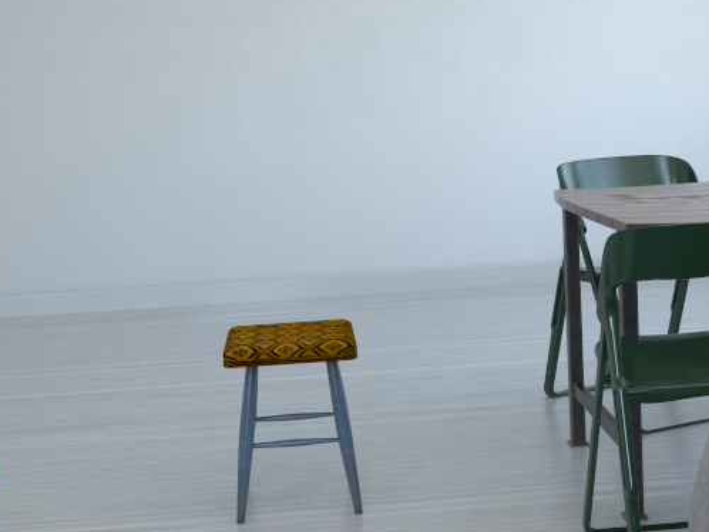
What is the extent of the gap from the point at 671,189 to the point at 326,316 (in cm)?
316

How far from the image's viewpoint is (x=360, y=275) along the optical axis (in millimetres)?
7945

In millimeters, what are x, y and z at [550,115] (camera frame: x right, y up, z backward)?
(1235, 948, -7879)

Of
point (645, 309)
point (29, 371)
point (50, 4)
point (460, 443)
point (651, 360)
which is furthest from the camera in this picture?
point (50, 4)

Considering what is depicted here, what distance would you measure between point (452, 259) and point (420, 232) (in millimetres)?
266

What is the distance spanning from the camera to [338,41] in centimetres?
774

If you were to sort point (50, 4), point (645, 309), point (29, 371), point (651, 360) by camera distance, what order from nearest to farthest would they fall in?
1. point (651, 360)
2. point (29, 371)
3. point (645, 309)
4. point (50, 4)

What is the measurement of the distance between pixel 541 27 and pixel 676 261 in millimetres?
4945

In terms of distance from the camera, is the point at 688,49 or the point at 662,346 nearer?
the point at 662,346

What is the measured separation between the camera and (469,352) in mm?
6210

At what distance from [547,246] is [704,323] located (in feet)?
5.35

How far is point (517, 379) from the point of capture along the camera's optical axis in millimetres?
5626

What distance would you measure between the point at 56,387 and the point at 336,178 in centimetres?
253

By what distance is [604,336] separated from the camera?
3.32m

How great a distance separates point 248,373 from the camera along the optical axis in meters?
4.02

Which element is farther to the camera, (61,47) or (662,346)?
(61,47)

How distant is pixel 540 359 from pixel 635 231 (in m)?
2.95

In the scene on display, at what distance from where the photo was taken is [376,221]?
26.0ft

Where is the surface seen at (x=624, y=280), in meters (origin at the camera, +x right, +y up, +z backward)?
(0.68, -0.04, -3.15)

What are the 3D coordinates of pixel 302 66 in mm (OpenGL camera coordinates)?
(-320, 1234, -7755)

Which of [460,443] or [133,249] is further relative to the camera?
[133,249]

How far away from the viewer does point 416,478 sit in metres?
4.36

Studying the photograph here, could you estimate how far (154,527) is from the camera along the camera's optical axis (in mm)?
4059
